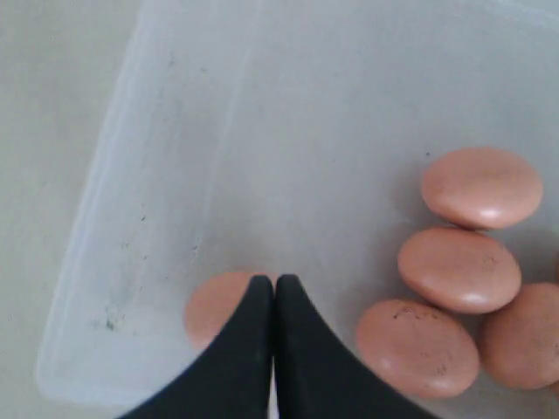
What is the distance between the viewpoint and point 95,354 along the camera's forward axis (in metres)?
0.213

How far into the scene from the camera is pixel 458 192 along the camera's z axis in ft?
0.677

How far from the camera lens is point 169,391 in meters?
0.066

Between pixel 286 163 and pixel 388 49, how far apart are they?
0.293 feet

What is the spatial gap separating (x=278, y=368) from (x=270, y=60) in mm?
178

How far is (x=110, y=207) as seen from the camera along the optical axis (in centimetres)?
22.1

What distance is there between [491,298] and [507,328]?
0.020 metres

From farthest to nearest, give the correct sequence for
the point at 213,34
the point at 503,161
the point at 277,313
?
the point at 213,34 → the point at 503,161 → the point at 277,313

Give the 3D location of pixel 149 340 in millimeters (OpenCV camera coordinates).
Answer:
(-64, 74, 217)

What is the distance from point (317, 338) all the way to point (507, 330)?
158mm

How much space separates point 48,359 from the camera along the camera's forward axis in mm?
211

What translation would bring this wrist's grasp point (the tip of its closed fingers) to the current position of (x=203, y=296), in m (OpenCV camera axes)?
(-0.032, 0.014, 0.069)

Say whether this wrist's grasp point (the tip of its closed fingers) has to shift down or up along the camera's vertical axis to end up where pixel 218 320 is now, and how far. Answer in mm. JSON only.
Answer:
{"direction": "down", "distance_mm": 23}

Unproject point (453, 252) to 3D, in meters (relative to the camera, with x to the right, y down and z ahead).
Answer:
(0.081, 0.028, 0.200)

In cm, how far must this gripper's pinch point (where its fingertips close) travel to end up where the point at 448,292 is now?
11.1

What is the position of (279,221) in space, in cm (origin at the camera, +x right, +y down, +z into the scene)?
(0.0, 1.6, 23.0)

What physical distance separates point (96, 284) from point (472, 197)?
187mm

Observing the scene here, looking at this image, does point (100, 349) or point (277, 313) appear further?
point (100, 349)

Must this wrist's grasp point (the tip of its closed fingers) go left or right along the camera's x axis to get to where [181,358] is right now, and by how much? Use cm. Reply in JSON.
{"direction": "left", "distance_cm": 4.8}

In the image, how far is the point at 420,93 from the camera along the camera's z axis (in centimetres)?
24.7

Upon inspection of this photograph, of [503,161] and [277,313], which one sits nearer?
[277,313]

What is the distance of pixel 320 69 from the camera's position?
24.1 centimetres

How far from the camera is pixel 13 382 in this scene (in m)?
0.208

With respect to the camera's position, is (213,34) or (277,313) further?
(213,34)

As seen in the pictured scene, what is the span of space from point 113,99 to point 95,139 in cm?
2.3

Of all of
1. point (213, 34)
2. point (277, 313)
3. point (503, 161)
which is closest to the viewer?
point (277, 313)

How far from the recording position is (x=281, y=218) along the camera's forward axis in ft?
0.755
